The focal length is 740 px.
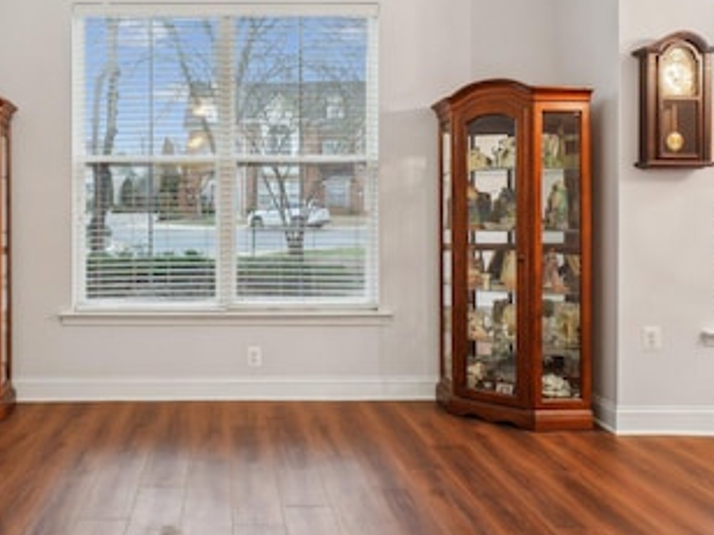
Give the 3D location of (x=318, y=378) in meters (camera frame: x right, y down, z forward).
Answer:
(-0.26, 0.69, 4.71)

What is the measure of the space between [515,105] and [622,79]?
55 centimetres

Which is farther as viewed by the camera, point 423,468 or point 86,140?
point 86,140

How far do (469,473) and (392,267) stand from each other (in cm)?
155

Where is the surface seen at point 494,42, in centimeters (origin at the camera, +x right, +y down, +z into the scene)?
(84, -142, 476)

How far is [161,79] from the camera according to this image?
4.48 m

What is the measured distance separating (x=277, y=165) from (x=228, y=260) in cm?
68

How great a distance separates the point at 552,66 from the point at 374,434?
2547 mm

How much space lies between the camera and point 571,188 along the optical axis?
170 inches

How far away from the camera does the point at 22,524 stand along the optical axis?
8.87 ft

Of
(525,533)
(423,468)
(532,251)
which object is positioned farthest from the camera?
(532,251)

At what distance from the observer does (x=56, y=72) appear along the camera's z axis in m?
4.32

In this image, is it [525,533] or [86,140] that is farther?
[86,140]

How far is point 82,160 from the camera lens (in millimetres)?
4399

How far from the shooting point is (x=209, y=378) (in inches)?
181

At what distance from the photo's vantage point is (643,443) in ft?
13.7

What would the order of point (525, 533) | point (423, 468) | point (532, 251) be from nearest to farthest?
point (525, 533)
point (423, 468)
point (532, 251)

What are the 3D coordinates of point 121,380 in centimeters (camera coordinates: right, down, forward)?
(-148, 71, 449)

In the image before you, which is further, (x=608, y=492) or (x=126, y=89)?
(x=126, y=89)

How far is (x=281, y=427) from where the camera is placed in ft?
13.5

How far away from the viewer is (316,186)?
15.4ft

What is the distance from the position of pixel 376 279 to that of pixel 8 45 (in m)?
2.76

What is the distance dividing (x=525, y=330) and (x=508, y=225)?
0.59m
